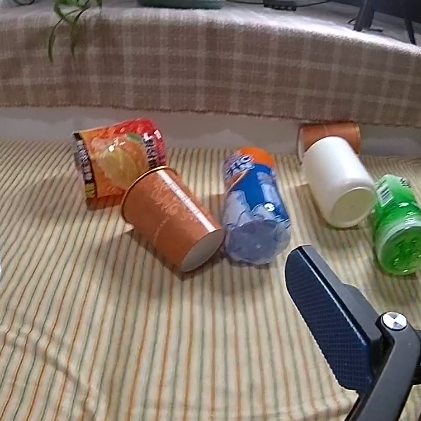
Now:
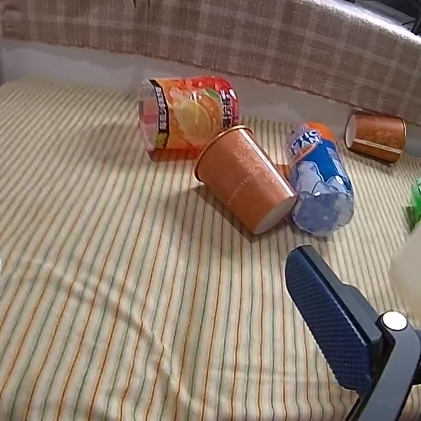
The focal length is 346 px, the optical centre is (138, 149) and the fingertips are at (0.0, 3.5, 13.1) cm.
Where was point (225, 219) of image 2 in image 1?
[157, 260]
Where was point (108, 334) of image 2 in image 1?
[37, 376]
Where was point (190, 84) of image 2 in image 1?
[112, 131]
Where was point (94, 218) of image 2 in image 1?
[28, 272]
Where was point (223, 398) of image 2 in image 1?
out of view
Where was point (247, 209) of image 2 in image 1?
[170, 249]
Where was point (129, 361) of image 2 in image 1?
[55, 400]
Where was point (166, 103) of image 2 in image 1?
[88, 155]
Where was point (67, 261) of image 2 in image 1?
[3, 313]
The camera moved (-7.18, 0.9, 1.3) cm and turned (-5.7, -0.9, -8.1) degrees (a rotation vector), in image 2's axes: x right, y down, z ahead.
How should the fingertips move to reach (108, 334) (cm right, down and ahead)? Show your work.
Same point in image 1: (37, 376)
Lens distortion: too large to triangulate
Estimated depth ≈ 20.8 cm
Right of the camera ≈ -2.0 cm
Down from the camera ≈ 12.4 cm
Offset = (right, down, depth) - fingertips = (-2.0, 12.4, 20.8) - (0.0, 3.5, 13.1) = (-2.0, 8.9, 7.7) cm
Between the fingers? no
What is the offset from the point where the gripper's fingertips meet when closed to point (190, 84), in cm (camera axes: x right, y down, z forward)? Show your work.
Same point in image 1: (112, 131)
Lens distortion: small
Without the rotation = (112, 131) rotated by (5.7, 0.9, 8.1) degrees = (122, 93)
Disparity in x = 122 - 190 = -68 px
Pixels from centre = 122 - 138 = -16 px
Depth = (focal length × move right - pixels from centre × move ahead) / disparity = (346 × (-7.18) - (-16) × 1.3) / (-68) = (-2484.28 - (-20.8)) / (-68) = -2463.48 / (-68) = 36.2 cm
Right of the camera ≈ 5.5 cm
Down from the camera ≈ -7.0 cm
Offset = (right, down, depth) - fingertips = (5.5, -7.0, 36.2) - (0.0, 3.5, 13.1) = (5.5, -10.5, 23.1) cm
Between the fingers? no
